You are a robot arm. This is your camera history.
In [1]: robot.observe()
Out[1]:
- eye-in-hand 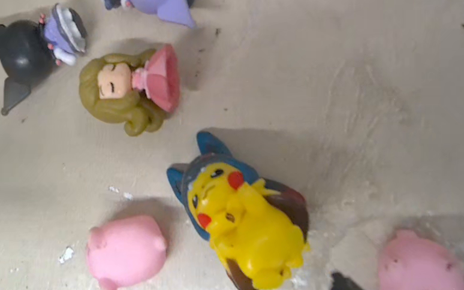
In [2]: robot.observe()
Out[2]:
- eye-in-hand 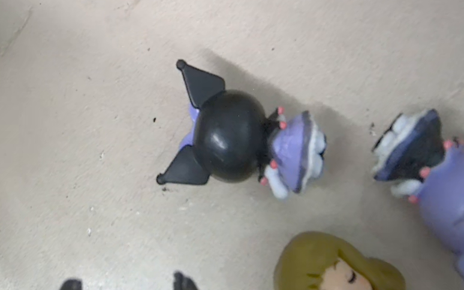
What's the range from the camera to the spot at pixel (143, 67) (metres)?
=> 0.215
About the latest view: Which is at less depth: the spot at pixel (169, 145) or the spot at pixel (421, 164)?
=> spot at pixel (421, 164)
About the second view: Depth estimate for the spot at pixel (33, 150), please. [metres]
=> 0.215
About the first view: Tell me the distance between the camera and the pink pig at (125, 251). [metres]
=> 0.206
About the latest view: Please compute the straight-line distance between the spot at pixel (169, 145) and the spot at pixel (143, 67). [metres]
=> 0.043
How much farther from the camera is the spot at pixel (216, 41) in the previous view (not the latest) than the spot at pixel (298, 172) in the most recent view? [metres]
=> 0.046
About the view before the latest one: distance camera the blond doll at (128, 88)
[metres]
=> 0.198
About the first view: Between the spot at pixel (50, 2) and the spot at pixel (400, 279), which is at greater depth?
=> spot at pixel (50, 2)
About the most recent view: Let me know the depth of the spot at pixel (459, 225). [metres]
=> 0.164
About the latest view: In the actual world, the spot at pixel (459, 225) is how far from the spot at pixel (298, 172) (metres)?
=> 0.051
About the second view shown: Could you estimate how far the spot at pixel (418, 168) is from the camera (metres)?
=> 0.174
